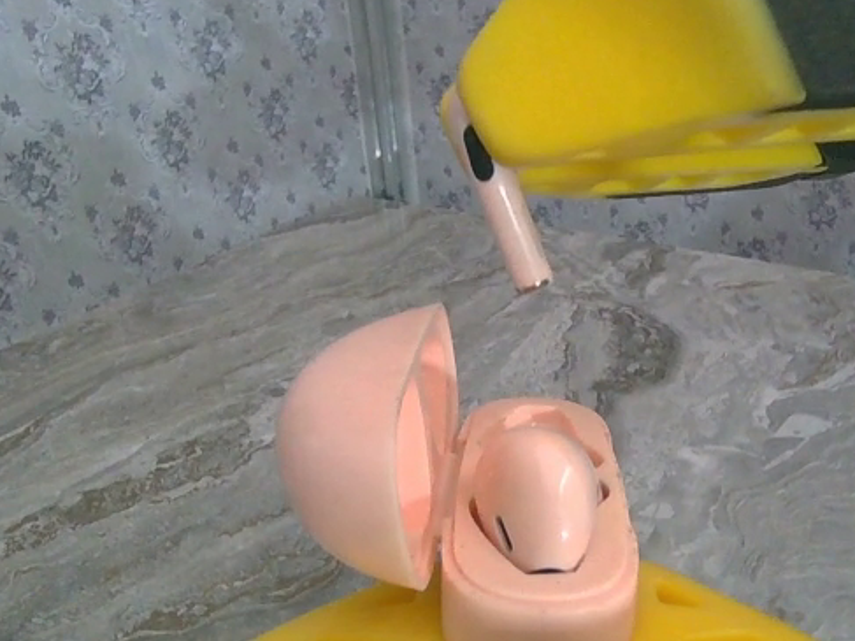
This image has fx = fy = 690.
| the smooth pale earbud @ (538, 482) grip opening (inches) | 0.5 |
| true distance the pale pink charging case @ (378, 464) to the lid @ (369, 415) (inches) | 0.2 |
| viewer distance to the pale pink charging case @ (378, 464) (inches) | 2.4 |
